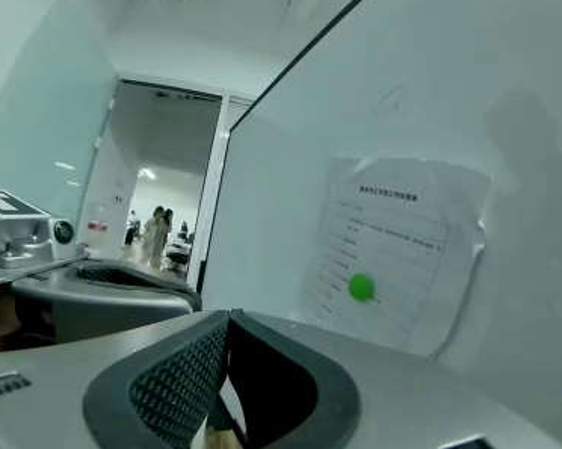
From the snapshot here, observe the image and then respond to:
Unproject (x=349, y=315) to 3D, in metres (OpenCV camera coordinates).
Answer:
(0.085, 0.109, 0.275)

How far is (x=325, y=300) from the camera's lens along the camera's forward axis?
1.031 feet

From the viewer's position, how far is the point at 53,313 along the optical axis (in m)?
0.075

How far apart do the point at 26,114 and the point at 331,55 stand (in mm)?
1331

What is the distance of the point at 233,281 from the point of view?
596 mm

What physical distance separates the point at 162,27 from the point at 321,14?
1.611 m

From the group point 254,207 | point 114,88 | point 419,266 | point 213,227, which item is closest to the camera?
point 419,266

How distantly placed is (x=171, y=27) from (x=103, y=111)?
0.993 meters

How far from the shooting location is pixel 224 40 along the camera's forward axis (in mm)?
1550

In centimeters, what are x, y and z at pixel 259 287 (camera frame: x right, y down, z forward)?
(-4.3, 13.3, 47.4)

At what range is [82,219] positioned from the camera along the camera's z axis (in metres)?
1.219

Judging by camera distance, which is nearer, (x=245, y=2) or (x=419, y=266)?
(x=419, y=266)

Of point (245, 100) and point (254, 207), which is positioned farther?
point (245, 100)

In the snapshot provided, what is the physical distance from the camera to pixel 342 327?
28.0cm

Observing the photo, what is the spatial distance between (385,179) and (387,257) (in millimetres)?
88

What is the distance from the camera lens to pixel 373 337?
241 mm

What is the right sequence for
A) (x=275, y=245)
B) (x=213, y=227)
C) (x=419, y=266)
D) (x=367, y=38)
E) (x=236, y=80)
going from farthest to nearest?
(x=236, y=80)
(x=213, y=227)
(x=275, y=245)
(x=367, y=38)
(x=419, y=266)

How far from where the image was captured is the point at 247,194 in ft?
2.017

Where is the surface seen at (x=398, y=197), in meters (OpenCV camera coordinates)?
(0.127, -0.027, 0.242)

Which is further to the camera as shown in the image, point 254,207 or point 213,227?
point 213,227

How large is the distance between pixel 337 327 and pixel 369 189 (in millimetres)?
174

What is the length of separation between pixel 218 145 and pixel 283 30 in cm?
139.7

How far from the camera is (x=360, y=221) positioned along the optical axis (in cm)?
28.3
